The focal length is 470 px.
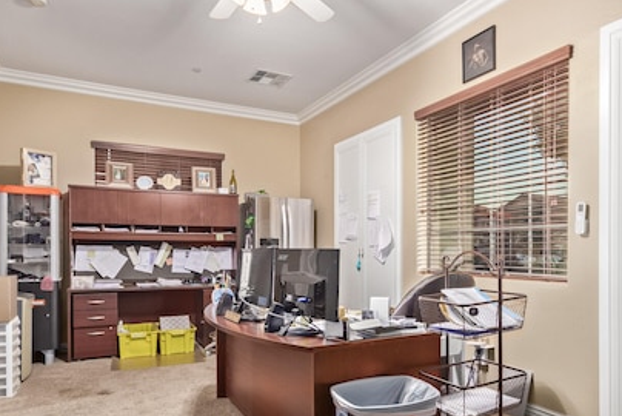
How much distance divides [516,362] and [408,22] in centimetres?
283

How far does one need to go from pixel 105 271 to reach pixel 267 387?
353 cm

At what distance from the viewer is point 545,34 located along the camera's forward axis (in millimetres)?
3100

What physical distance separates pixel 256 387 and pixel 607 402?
6.67 feet

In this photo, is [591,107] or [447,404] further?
[591,107]

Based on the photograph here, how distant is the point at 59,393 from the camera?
3.74 m

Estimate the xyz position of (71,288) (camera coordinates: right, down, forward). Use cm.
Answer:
(-249, 86, 499)

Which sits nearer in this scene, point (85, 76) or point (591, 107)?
point (591, 107)

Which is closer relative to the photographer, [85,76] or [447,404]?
[447,404]

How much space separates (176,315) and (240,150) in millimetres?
2276

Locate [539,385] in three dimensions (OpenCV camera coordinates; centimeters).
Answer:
(153, 119, 294)

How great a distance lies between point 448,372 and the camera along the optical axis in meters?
2.29

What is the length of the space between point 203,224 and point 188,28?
230 centimetres

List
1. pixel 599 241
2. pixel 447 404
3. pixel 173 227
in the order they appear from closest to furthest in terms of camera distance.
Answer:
pixel 447 404
pixel 599 241
pixel 173 227

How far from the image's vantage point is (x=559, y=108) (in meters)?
2.98

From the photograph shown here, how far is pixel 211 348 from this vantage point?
5.12 metres

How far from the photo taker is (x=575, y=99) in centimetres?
287

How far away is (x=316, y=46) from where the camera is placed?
450 centimetres

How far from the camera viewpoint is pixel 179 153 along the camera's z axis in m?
5.98

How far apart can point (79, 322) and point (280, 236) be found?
2413mm

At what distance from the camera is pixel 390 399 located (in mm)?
2018

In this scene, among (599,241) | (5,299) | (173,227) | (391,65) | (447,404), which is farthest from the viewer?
(173,227)

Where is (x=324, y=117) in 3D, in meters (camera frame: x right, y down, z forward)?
(0.18, -1.12, 6.09)
